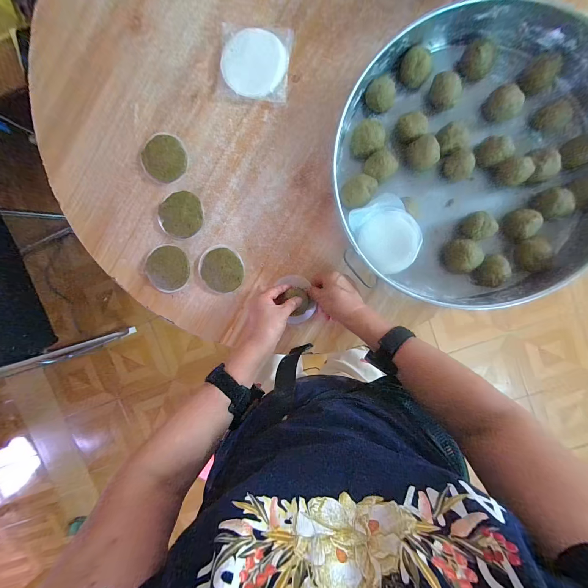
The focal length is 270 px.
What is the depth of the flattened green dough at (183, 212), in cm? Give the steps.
Endpoints: (181, 190), (181, 239)
True span ≈ 8.9 cm
Span in the image = 239 - 190 = 49 px
Depth = focal length · true span / span in the image = 270 · 8.9 / 49 = 49.0 cm
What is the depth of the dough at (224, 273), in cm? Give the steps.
Endpoints: (221, 246), (221, 293)
True span ≈ 8.8 cm
Span in the image = 293 - 246 = 47 px
Depth = focal length · true span / span in the image = 270 · 8.8 / 47 = 50.6 cm
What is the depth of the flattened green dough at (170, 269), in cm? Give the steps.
Endpoints: (167, 245), (167, 293)
True span ≈ 9.1 cm
Span in the image = 293 - 245 = 48 px
Depth = focal length · true span / span in the image = 270 · 9.1 / 48 = 51.2 cm
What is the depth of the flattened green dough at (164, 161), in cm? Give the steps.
Endpoints: (164, 133), (164, 183)
True span ≈ 9.2 cm
Span in the image = 183 - 133 = 50 px
Depth = focal length · true span / span in the image = 270 · 9.2 / 50 = 49.7 cm
